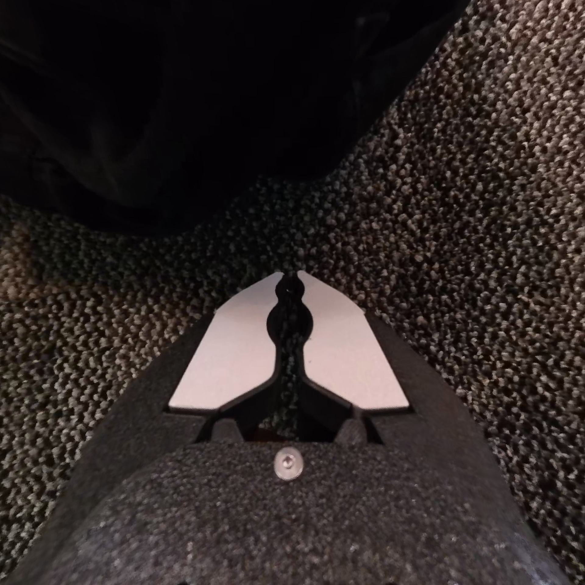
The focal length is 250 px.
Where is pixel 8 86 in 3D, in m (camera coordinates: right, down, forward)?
(-0.110, -0.079, 0.094)

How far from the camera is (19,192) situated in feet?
0.378

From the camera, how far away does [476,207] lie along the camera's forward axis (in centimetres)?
14.4

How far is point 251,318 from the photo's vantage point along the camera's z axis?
93 mm

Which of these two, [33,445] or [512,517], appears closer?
[512,517]

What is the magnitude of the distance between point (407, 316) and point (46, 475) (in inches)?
9.13

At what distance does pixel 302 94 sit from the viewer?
0.083 metres

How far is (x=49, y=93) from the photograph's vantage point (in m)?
0.092

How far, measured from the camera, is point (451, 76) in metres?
0.146

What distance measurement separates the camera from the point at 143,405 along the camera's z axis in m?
0.063

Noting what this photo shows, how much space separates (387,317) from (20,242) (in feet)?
0.749

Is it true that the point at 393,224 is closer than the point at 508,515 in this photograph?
No

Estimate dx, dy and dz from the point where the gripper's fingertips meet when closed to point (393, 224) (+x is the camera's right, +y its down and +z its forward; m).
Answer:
(0.061, -0.031, 0.002)

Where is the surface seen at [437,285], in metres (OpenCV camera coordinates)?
(0.085, -0.004, 0.143)

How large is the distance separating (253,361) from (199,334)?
0.077 feet

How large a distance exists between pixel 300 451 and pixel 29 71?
0.153 meters

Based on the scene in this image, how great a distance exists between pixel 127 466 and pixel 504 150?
22.0cm

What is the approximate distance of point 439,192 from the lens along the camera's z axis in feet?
0.475

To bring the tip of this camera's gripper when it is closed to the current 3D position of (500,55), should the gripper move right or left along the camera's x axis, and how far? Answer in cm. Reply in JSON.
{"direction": "right", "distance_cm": 12.5}

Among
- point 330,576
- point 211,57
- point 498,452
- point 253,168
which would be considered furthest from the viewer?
point 498,452

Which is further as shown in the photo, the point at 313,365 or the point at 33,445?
the point at 33,445

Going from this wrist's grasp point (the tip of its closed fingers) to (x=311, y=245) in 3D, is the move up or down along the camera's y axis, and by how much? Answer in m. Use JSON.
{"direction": "up", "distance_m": 0.019}

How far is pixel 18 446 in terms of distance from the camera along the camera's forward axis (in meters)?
0.146

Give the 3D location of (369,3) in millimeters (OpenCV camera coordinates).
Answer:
(21, -80, 68)

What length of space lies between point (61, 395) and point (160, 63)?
0.179m

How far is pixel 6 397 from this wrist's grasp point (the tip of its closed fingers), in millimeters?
186

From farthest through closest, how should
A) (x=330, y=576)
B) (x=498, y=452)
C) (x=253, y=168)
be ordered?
(x=498, y=452), (x=253, y=168), (x=330, y=576)
